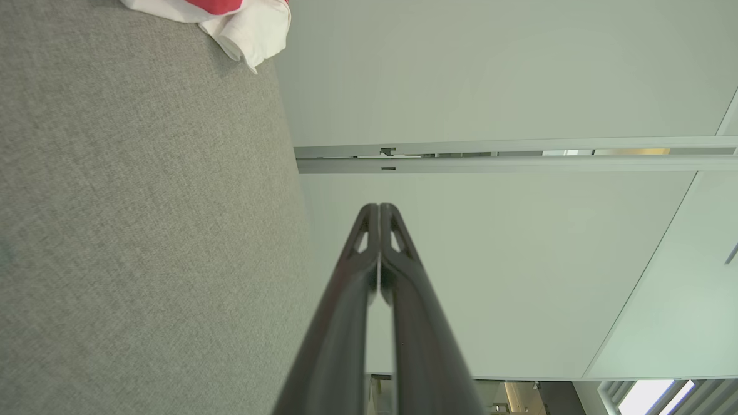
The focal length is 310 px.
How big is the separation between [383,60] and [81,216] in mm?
592

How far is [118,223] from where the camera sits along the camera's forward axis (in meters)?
0.157

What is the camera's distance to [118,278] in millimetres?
157

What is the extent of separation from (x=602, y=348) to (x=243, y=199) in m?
1.261

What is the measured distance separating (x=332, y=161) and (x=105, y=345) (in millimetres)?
628

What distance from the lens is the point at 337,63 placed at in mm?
626

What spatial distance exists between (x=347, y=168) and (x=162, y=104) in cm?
57.5

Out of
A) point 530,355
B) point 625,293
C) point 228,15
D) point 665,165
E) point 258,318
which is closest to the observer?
point 228,15

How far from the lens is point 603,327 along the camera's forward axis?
975 millimetres

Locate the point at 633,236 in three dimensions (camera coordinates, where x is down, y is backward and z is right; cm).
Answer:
(7.7, -78.9, 70.1)

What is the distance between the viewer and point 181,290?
200 mm

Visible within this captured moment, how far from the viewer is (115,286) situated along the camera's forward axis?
0.155 m

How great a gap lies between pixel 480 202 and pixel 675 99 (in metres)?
0.452

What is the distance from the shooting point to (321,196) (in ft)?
2.627

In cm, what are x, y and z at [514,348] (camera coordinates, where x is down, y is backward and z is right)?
(48.8, -106.1, 50.3)

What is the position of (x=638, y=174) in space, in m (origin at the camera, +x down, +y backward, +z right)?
(-0.078, -0.700, 0.637)

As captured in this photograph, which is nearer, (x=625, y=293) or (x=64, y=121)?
(x=64, y=121)

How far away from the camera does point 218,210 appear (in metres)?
0.239

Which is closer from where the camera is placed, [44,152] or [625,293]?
[44,152]

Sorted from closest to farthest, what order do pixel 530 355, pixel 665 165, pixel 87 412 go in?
pixel 87 412 → pixel 665 165 → pixel 530 355

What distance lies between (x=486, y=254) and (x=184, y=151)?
81.5 cm

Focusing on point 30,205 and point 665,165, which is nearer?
point 30,205

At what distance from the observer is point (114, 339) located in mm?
155
